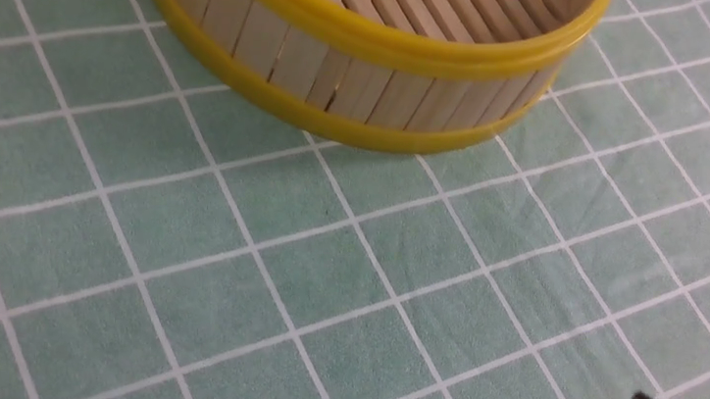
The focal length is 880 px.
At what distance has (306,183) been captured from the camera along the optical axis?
14.82 inches

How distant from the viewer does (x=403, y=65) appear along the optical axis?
1.171 feet

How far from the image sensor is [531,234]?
406mm

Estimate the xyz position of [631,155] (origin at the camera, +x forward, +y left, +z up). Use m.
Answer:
(0.463, -0.141, 0.022)

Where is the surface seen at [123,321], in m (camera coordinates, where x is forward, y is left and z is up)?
(0.312, 0.083, -0.043)

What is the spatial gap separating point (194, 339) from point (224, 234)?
0.048m

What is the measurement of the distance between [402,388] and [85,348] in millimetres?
119

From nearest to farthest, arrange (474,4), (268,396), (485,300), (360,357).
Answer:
(268,396), (360,357), (485,300), (474,4)

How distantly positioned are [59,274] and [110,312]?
23mm

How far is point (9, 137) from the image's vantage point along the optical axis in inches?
13.34

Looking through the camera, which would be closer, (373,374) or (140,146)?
(373,374)

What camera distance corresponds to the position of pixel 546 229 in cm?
41.1

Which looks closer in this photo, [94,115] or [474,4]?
[94,115]

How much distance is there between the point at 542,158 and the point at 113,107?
0.673 feet

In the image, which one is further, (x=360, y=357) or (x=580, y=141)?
(x=580, y=141)

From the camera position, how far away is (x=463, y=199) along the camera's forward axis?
1.323 ft

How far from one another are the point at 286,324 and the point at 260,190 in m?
0.062

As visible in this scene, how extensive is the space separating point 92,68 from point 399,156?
0.455 ft

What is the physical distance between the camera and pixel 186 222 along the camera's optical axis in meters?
0.345

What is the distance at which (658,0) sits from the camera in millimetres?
556

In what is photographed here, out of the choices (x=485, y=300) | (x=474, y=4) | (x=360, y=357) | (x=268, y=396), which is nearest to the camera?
(x=268, y=396)

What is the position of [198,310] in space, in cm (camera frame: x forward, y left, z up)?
(32.5, 5.8, -4.1)

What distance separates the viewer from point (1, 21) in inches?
14.53
